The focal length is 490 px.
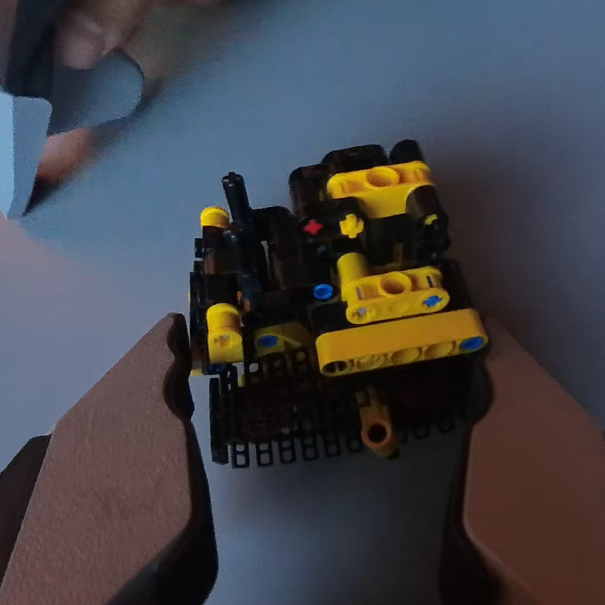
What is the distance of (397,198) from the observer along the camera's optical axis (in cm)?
11.8

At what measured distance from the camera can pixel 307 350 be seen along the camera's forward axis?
0.124 m

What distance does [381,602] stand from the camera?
126 mm

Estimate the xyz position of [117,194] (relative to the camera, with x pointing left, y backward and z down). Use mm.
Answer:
(73, -209, -41)

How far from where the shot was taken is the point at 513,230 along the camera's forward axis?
0.159 metres

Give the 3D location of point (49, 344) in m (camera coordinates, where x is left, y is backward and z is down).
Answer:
(0.094, -0.190, 0.018)

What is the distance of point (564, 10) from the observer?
0.615 feet

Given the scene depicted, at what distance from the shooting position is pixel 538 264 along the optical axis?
152 millimetres

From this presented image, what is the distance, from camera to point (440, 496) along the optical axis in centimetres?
13.3

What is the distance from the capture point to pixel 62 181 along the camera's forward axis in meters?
0.220

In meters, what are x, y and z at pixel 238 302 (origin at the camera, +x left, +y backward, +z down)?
(0.015, -0.119, 0.001)

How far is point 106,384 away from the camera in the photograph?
0.337ft
